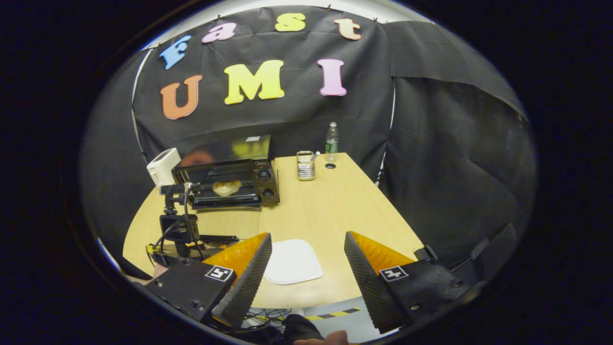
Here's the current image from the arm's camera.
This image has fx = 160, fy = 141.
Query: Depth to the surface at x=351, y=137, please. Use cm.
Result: roughly 96.5 centimeters
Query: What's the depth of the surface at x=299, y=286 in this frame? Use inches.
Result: roughly 10.3 inches
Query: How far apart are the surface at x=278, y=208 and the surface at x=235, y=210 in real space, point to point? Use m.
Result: roughly 0.153 meters
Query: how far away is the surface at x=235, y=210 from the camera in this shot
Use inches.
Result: roughly 18.9 inches
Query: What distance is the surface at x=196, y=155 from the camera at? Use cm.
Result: roughly 44.1 centimeters
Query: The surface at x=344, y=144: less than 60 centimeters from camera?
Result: no
